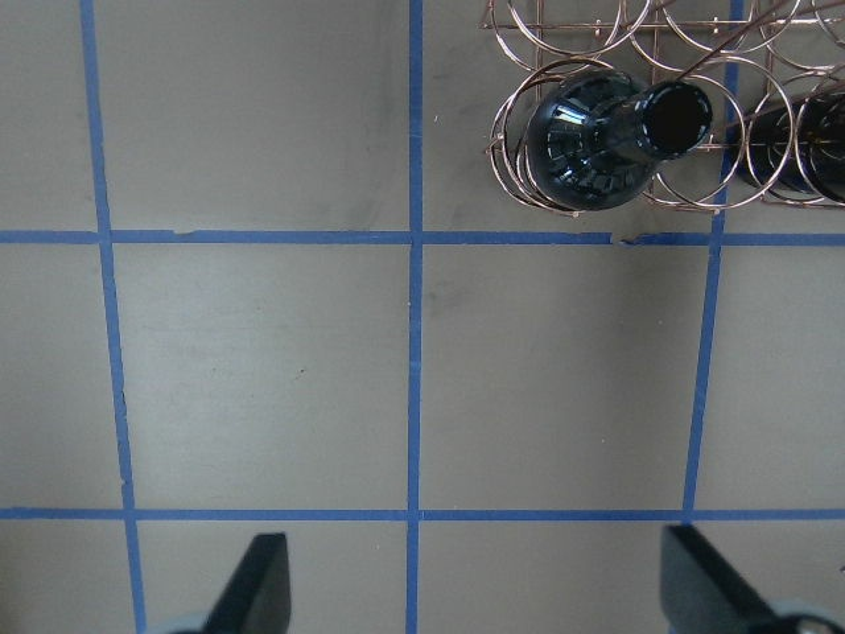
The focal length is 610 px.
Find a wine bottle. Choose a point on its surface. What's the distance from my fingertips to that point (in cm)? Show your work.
Where the fingertips would meet: pixel (471, 542), depth ≈ 16.0 cm
Wine bottle: pixel (600, 135), depth ≈ 27.4 cm
Ahead = object depth − fingertip depth = 27.4 − 16.0 = 11.4 cm
Right of the fingertips ≈ 6.5 cm
Down from the fingertips ≈ -14.0 cm
Total distance = √(ahead² + right² + down²) = √(11.4² + 6.5² + (-14.0)²) = 19.2 cm
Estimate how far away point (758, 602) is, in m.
0.111
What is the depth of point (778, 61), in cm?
45.5
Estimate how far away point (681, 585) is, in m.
0.133
